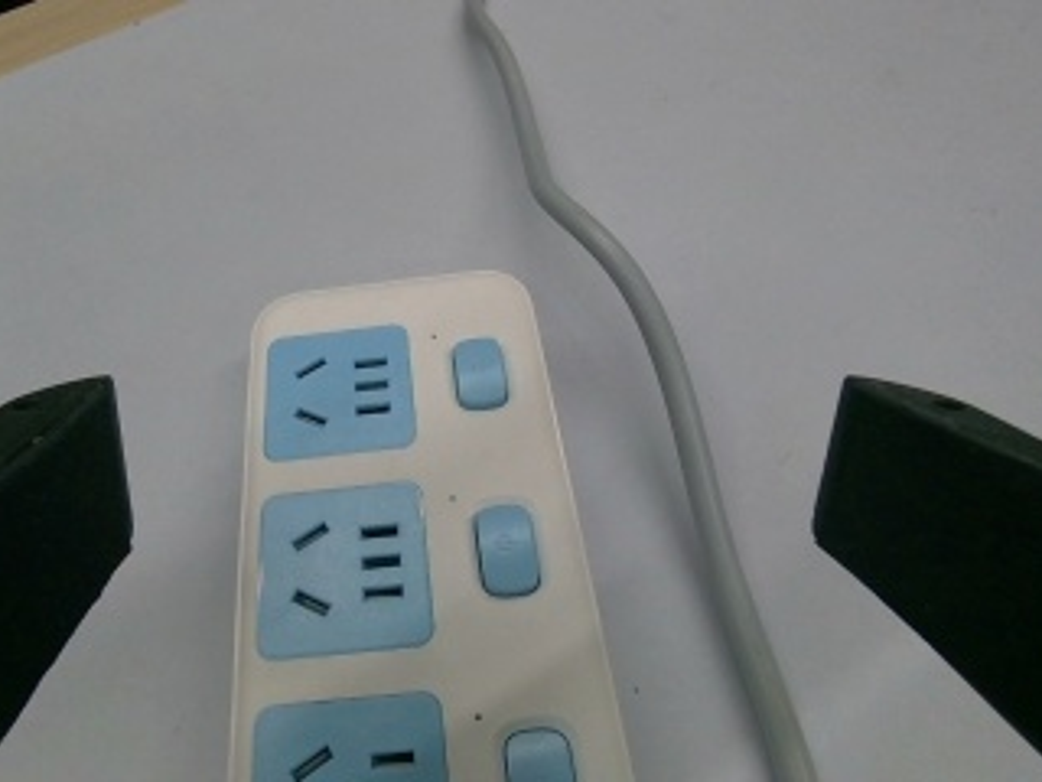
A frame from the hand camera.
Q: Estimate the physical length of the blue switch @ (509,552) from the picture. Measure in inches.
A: 0.7 in
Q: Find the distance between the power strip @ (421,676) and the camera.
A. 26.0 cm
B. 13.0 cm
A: B. 13.0 cm
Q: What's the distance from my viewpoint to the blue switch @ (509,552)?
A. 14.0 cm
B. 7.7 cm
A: A. 14.0 cm
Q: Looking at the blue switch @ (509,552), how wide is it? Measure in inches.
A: 0.4 in
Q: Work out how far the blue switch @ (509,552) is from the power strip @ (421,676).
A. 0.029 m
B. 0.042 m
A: A. 0.029 m
